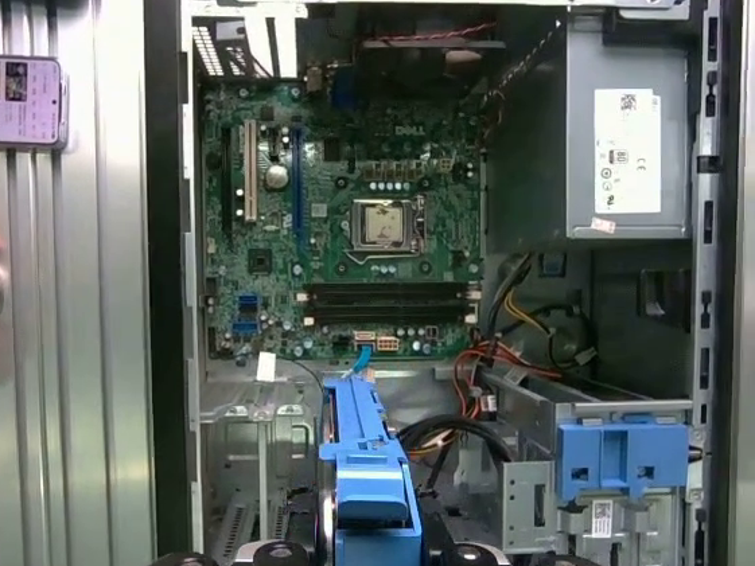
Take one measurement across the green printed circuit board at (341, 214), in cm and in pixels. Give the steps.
True size ≈ 22.0 cm
Endpoints: (341, 109), (341, 359)
Size in pixels = 359 - 109 = 250 px
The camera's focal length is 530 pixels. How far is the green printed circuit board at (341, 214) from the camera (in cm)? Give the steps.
Distance = focal length * true size / size in pixels = 530 * 22.0 / 250 = 46.6 cm
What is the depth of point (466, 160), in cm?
47.2
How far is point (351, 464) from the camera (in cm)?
14.4
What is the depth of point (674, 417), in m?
0.338
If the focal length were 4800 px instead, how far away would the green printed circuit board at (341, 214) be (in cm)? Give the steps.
Distance = focal length * true size / size in pixels = 4800 * 22.0 / 250 = 422.4 cm
